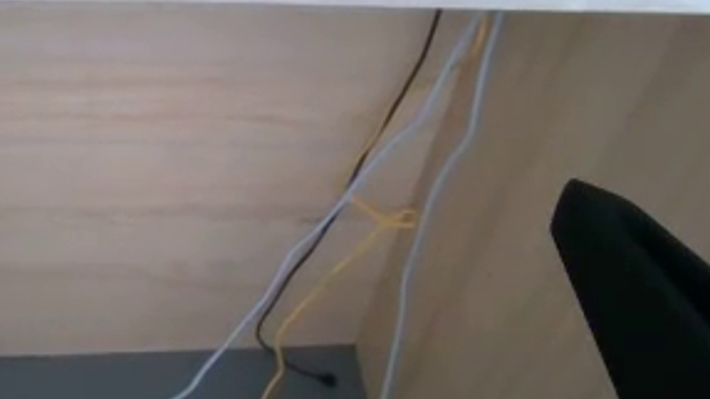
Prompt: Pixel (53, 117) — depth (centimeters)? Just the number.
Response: 86.6

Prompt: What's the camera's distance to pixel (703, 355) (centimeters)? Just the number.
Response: 10.4

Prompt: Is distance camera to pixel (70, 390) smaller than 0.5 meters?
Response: no

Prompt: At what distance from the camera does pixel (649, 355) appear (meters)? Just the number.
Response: 0.115

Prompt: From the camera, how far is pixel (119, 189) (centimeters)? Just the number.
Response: 96.0

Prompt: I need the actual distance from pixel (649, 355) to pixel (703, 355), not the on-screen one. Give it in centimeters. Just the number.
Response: 1.1

